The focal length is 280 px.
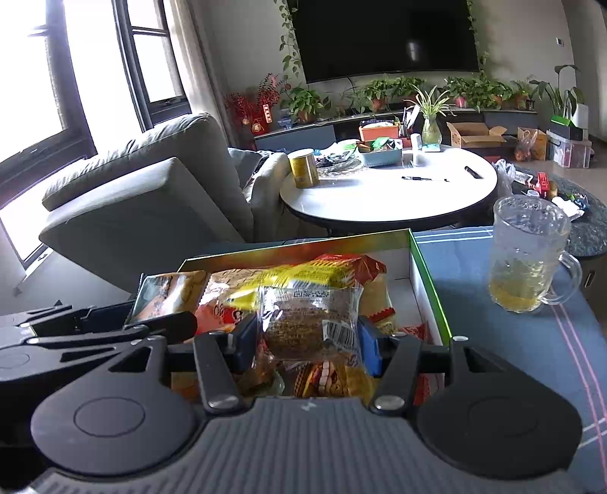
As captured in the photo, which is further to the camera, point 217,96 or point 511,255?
point 217,96

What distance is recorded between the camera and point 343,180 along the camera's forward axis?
89.2cm

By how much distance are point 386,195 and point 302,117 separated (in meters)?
1.672

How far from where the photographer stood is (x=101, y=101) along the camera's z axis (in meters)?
1.121

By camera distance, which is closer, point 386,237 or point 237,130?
point 386,237

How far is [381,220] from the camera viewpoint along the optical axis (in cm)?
63.2

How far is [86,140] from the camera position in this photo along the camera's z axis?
0.993 metres

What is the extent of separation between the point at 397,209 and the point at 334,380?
53.8 centimetres

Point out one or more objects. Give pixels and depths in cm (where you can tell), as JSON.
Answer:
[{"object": "box", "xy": [429, 281], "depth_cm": 21.8}, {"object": "mug", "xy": [527, 258], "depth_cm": 19.3}, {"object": "clear-wrapped brown cake", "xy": [309, 327]}]

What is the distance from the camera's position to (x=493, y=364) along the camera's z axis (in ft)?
0.217

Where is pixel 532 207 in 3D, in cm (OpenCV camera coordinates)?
(22.6, -4.5, 21.3)

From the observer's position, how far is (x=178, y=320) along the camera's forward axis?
14.5 cm

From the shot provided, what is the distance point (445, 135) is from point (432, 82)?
51.7 centimetres

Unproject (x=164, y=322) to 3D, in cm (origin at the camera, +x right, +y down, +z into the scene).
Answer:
(-7.8, 3.8, 13.8)

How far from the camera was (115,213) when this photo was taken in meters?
0.470

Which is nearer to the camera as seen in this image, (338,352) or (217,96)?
(338,352)

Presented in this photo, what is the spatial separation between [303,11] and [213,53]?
838 millimetres

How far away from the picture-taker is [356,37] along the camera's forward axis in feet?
5.877
